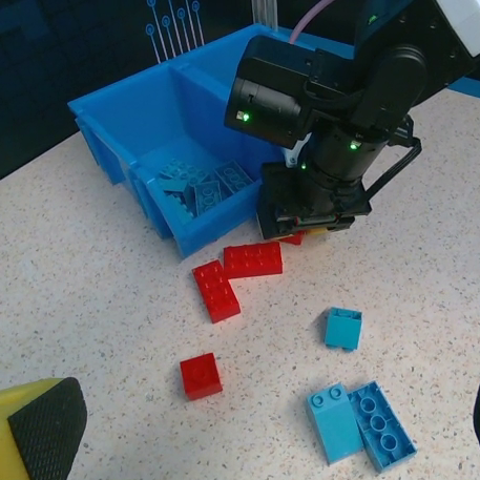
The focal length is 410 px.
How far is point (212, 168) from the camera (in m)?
0.570
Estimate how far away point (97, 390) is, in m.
0.385
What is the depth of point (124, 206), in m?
0.542
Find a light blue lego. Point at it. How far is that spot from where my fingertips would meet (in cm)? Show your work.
Where the fingertips would meet: pixel (278, 401), depth ≈ 9.3 cm
Light blue lego: pixel (330, 410), depth ≈ 32.5 cm
Forward = object depth - fingertip depth = 32.5 - 9.3 = 23.2 cm
Right of the fingertips ≈ 4.4 cm
Down from the fingertips ≈ 9.2 cm
Total distance = √(forward² + right² + down²) = √(23.2² + 4.4² + 9.2²) = 25.3 cm
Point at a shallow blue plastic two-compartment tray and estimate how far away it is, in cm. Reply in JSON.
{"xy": [158, 118], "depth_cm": 56.2}
